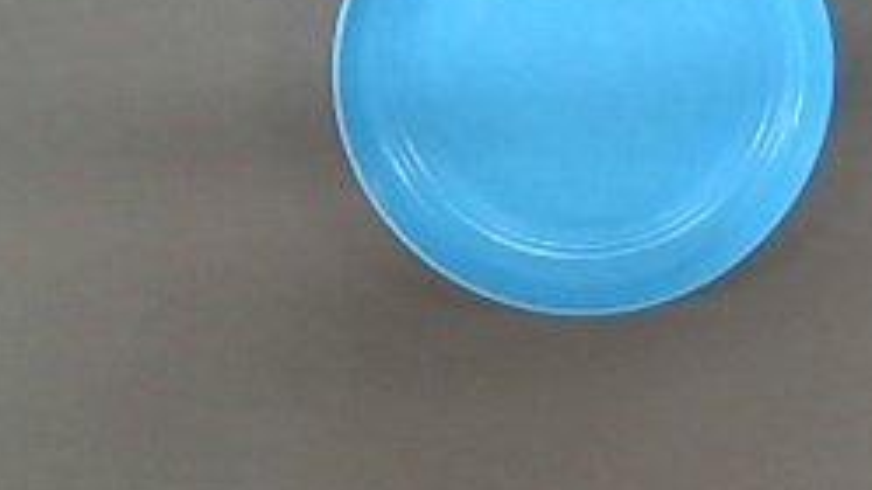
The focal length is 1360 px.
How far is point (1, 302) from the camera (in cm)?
57.4
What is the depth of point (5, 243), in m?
0.569
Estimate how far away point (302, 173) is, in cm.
56.5
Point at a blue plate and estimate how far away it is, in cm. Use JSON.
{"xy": [583, 61], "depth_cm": 55.3}
